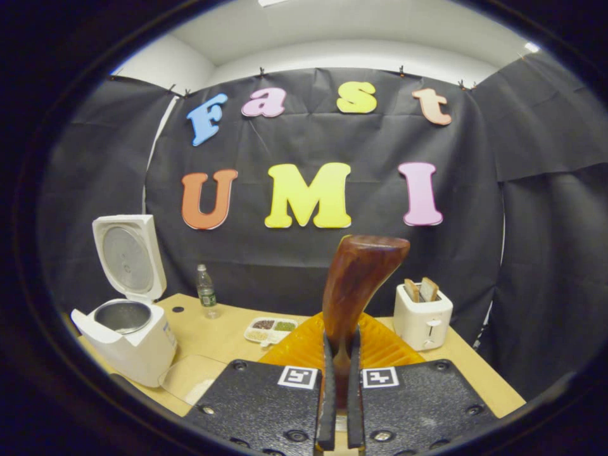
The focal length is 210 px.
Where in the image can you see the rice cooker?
(124, 335)

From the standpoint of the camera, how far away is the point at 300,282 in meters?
0.785

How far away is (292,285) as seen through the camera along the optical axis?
31.10 inches

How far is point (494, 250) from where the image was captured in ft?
1.976

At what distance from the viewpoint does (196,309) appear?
26.79 inches

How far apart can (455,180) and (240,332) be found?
1.063 m

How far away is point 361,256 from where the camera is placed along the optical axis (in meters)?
0.077

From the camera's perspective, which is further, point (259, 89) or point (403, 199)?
point (259, 89)

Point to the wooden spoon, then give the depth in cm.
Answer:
(355, 285), 8.0 cm

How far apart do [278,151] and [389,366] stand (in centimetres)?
90.0

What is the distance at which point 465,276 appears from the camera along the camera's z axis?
656 millimetres

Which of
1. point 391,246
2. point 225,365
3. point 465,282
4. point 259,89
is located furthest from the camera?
point 259,89

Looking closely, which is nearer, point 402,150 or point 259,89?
point 402,150

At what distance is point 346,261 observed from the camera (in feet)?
0.263

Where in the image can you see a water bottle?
(206,291)

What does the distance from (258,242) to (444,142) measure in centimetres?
95.6

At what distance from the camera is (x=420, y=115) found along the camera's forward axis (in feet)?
2.312

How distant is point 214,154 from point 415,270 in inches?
42.55

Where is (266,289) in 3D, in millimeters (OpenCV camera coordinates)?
(-165, 285, 806)

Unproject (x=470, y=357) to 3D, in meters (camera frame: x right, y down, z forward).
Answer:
(0.398, 0.383, 0.274)
